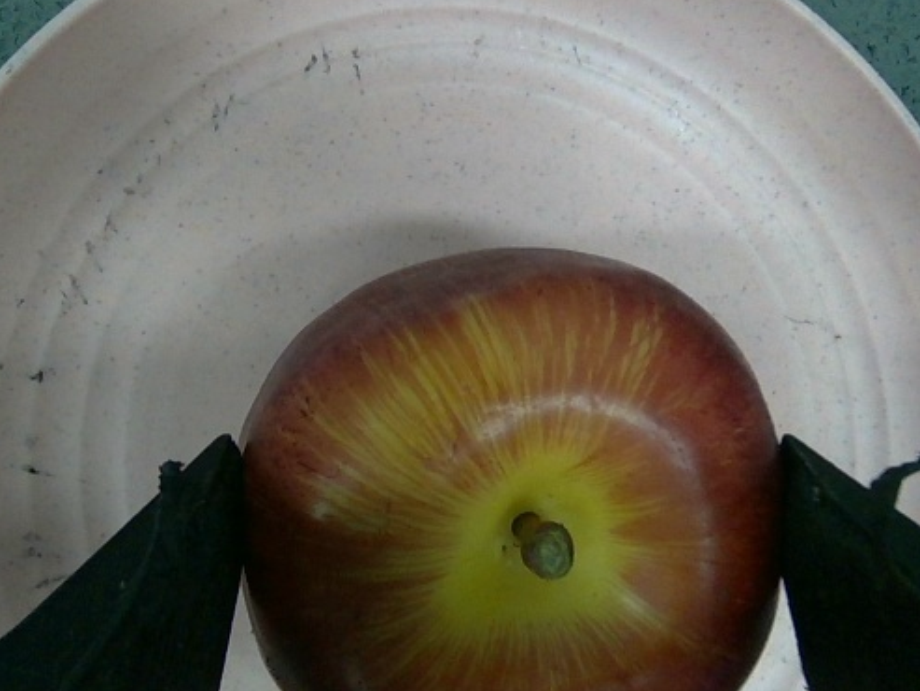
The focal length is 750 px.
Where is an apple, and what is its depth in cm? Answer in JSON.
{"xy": [512, 454], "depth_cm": 8.5}
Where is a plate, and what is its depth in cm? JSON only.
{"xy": [353, 81], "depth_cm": 15.4}
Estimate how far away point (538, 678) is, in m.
0.085
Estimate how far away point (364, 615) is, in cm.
8.5
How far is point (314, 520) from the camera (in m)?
0.086
